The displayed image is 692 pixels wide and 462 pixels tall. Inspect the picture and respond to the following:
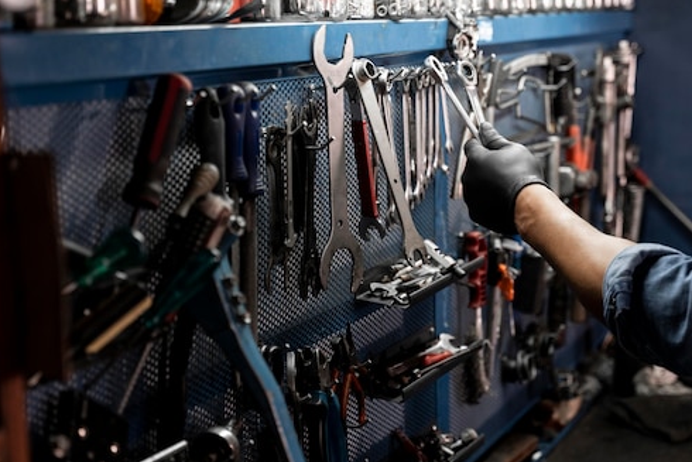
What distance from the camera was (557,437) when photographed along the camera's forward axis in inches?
137

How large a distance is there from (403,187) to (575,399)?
1463mm

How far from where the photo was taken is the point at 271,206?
2125 millimetres

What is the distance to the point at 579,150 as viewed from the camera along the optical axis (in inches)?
148

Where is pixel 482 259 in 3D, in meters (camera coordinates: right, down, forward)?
(0.34, 0.07, 2.81)

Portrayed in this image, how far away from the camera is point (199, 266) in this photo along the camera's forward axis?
167 centimetres

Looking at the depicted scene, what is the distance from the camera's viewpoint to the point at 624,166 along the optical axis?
438cm

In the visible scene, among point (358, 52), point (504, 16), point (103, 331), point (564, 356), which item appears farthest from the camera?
point (564, 356)

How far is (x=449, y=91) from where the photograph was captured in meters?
2.47

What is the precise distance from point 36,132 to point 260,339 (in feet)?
2.31

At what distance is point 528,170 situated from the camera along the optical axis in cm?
211

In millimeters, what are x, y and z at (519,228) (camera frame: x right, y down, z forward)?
(313, -5, 2030)

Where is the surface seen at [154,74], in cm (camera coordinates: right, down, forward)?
(-29, -24, 173)

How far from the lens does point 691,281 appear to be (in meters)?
1.58

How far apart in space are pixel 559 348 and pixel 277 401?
2.21m

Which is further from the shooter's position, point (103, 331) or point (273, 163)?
point (273, 163)

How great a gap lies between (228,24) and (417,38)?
0.76m

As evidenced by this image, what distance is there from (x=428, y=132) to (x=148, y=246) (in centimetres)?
107

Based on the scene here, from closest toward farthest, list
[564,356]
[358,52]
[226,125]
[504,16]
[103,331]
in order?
[103,331] < [226,125] < [358,52] < [504,16] < [564,356]

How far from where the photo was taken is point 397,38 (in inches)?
98.1

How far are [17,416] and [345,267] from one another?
4.09ft

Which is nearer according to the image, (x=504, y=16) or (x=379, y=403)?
(x=379, y=403)

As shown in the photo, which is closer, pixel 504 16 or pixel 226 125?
pixel 226 125
